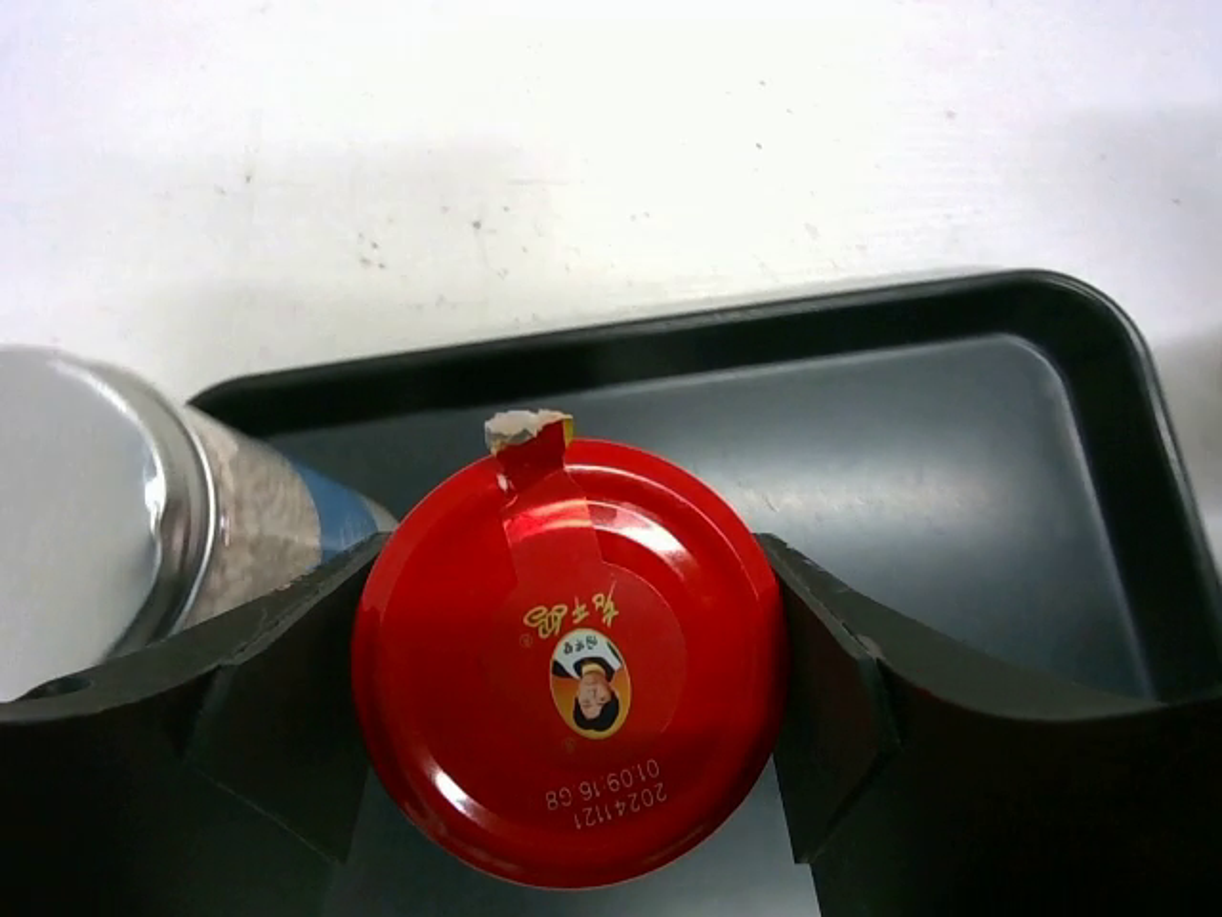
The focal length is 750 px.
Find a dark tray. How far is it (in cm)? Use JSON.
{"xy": [957, 440], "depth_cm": 26.9}
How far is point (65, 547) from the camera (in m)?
0.111
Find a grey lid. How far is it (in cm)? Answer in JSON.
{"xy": [104, 476], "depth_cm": 11.3}
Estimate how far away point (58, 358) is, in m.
0.117
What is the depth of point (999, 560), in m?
0.261
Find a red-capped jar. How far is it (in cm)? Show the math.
Location: (569, 654)
Endpoints: (424, 830), (715, 497)
Apparent size = sqrt((715 - 424)^2 + (830 - 497)^2) = 442 px
True size: about 6.4 cm
Distance = focal length * true size / apparent size = 750 * 6.4 / 442 = 10.9 cm
